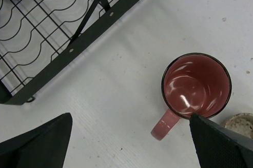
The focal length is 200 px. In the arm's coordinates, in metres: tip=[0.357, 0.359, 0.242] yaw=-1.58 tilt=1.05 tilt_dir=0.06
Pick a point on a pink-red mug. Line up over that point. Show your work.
Pink-red mug: pixel (196, 86)
Going straight down, the gripper lands at: (146, 118)
Offset right in the image ≈ 0.091 m
Offset up in the image ≈ 0.056 m
Image right, in the arm's axes = (cos(yaw), sin(yaw)) = (cos(-1.58), sin(-1.58)) = (-0.009, -1.000)
Image up, in the arm's axes = (-sin(yaw), cos(yaw)) = (1.000, -0.009)
Move = offset right * image right + offset up * image up = 0.091 * (-0.009, -1.000) + 0.056 * (1.000, -0.009) = (0.055, -0.092) m
Goal = tip + move = (0.357, 0.359) + (0.055, -0.092) = (0.412, 0.267) m
Distance to move = sqrt(0.055^2 + (-0.092)^2) = 0.107 m
Lined up already (within 0.02 m)? 0.107 >= 0.02, so no
